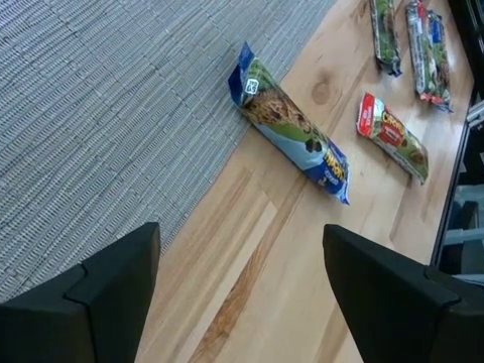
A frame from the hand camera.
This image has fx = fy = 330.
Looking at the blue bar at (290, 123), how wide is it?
27 mm.
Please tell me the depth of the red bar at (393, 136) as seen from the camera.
293 mm.
